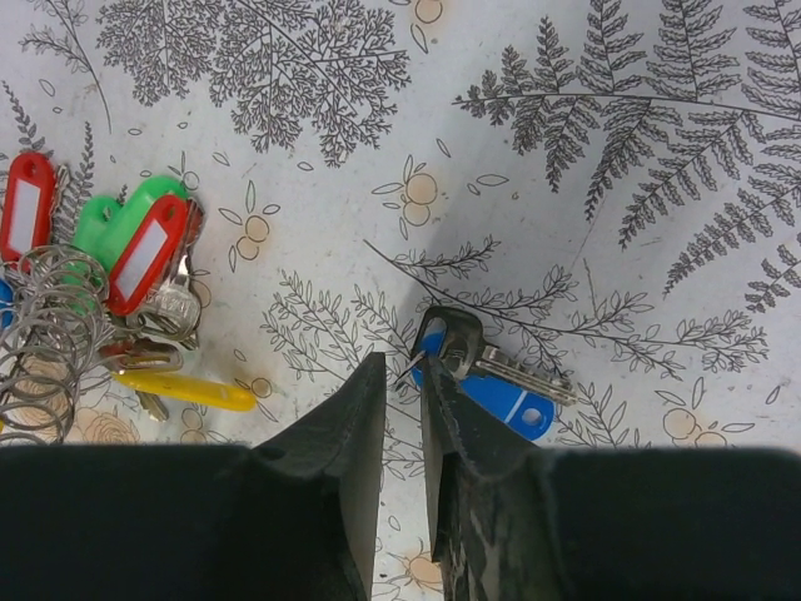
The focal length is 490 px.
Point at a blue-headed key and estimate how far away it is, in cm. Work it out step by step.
Pixel: (516, 393)
Opposite edges: (422, 322), (554, 415)
Size in pixels = √((554 - 422)² + (415 - 322)²) = 161 px
Physical size ≈ 5.0 cm
Depth = focal length · physical size / size in pixels = 490 · 5.0 / 161 = 15.2 cm
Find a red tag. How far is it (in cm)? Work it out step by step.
Pixel: (154, 243)
Opposite edges: (111, 312), (182, 199)
Size in pixels = √((182 - 111)² + (312 - 199)²) = 133 px
Physical size ≈ 4.9 cm
Depth = focal length · physical size / size in pixels = 490 · 4.9 / 133 = 18.1 cm
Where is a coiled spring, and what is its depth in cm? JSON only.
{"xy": [54, 337], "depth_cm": 14.3}
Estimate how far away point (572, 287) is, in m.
0.146
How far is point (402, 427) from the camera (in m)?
0.168
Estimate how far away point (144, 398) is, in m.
0.195
